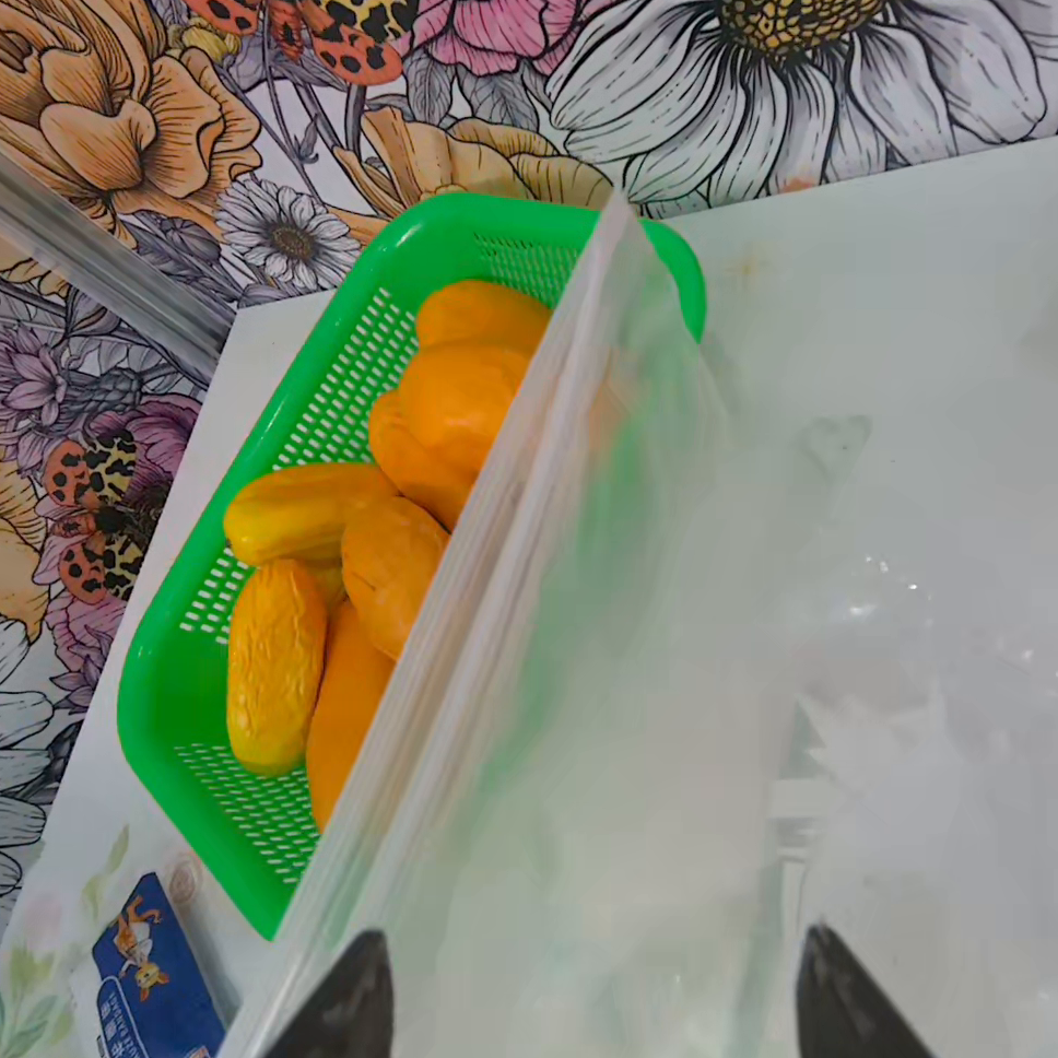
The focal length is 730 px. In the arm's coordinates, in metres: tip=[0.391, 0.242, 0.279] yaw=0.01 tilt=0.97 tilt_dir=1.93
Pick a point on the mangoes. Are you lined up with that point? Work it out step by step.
Mangoes: pixel (422, 421)
Spot straight below the gripper: (874, 914)
Offset right in the image ~ -0.185 m
Offset up in the image ~ 0.220 m
Image right, in the arm's axes = (cos(yaw), sin(yaw)) = (cos(0.01), sin(0.01)) = (1.000, 0.010)
Image up, in the arm's axes = (-sin(yaw), cos(yaw)) = (-0.010, 1.000)
Move = offset right * image right + offset up * image up = -0.185 * (1.000, 0.010) + 0.220 * (-0.010, 1.000) = (-0.187, 0.218) m
New position = tip + move = (0.391, 0.242) + (-0.187, 0.218) = (0.204, 0.460) m
Distance to move = sqrt((-0.187)**2 + 0.218**2) = 0.287 m
Lined up (within 0.02 m)? 0.287 >= 0.02, so no
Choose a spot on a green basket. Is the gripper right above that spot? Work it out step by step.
Green basket: pixel (159, 685)
Spot straight below the gripper: (874, 914)
Offset right in the image ~ -0.382 m
Offset up in the image ~ 0.111 m
Image right, in the arm's axes = (cos(yaw), sin(yaw)) = (cos(0.01), sin(0.01)) = (1.000, 0.010)
Image up, in the arm's axes = (-sin(yaw), cos(yaw)) = (-0.010, 1.000)
Move = offset right * image right + offset up * image up = -0.382 * (1.000, 0.010) + 0.111 * (-0.010, 1.000) = (-0.383, 0.107) m
New position = tip + move = (0.391, 0.242) + (-0.383, 0.107) = (0.008, 0.349) m
Distance to move = sqrt((-0.383)**2 + 0.107**2) = 0.398 m
Lined up (within 0.02 m)? 0.398 >= 0.02, so no
